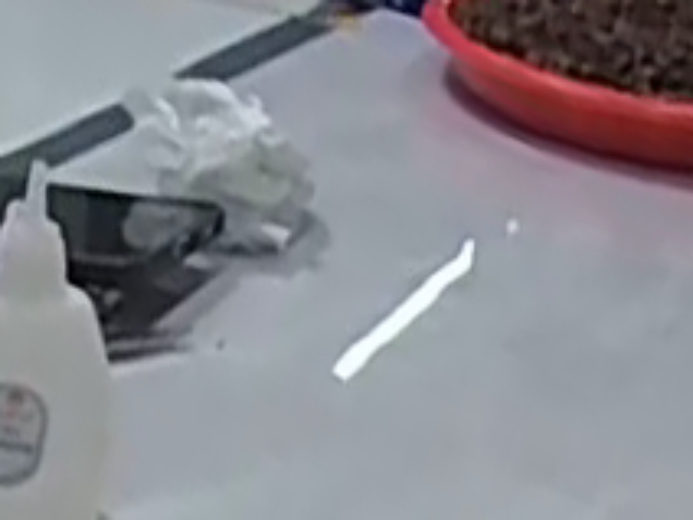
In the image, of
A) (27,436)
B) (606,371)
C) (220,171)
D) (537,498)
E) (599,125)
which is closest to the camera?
(27,436)

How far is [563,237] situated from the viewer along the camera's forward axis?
81.0 centimetres

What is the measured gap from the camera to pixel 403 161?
2.844 feet

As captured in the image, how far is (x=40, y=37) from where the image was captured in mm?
1080

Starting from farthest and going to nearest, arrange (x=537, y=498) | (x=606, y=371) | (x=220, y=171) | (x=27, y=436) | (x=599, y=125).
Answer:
1. (x=599, y=125)
2. (x=220, y=171)
3. (x=606, y=371)
4. (x=537, y=498)
5. (x=27, y=436)

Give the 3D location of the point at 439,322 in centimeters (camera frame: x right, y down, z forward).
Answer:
(3.1, 2.1, 66.1)

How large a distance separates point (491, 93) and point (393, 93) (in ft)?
0.148

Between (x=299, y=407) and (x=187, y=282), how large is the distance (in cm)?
11.5

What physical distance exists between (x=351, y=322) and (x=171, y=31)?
39.8 centimetres

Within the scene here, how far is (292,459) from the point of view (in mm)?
583

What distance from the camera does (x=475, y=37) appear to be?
91.8 centimetres

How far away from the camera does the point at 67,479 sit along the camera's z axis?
51.1 cm

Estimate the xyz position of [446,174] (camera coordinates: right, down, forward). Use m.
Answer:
(0.044, -0.037, 0.862)

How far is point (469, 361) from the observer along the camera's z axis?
25.06 inches

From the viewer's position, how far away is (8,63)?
3.624 ft

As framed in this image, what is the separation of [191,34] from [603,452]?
500mm

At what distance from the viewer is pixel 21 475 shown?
19.88 inches

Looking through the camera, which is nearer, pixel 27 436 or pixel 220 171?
pixel 27 436

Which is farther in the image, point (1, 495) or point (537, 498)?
point (537, 498)

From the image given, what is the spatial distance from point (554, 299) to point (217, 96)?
5.75 inches

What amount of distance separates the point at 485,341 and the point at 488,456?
75mm

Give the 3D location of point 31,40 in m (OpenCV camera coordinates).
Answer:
(-0.173, -0.121, 1.085)

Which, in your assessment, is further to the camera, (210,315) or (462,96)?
(462,96)
